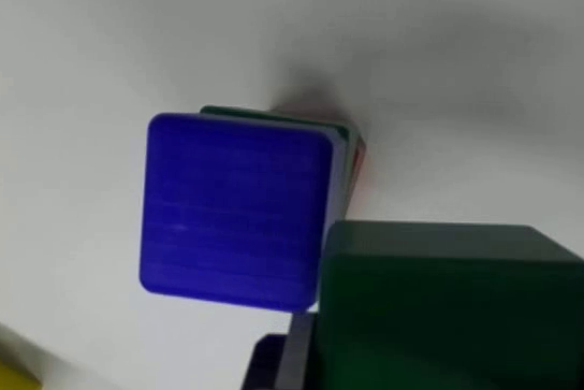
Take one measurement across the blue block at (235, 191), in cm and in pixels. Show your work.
True size ≈ 4.9 cm
Endpoints: (223, 302), (243, 121)
Size in the image = sqrt((243 - 223)^2 + (302 - 121)^2) = 182 px
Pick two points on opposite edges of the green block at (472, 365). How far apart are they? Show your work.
True size ≈ 5.0 cm
Endpoints: (321, 356), (581, 372)
Size in the image = sqrt((581 - 321)^2 + (372 - 356)^2) = 260 px
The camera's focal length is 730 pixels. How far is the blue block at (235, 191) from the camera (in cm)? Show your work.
Depth = focal length * true size / size in the image = 730 * 4.9 / 182 = 19.7 cm
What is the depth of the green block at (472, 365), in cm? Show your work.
Depth = focal length * true size / size in the image = 730 * 5.0 / 260 = 14.0 cm
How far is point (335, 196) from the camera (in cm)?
21.3
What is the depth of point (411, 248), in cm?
14.8
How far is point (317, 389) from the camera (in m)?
0.145
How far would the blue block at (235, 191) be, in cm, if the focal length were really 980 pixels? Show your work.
Depth = focal length * true size / size in the image = 980 * 4.9 / 182 = 26.4 cm
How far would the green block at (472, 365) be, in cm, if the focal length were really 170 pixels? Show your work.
Depth = focal length * true size / size in the image = 170 * 5.0 / 260 = 3.3 cm
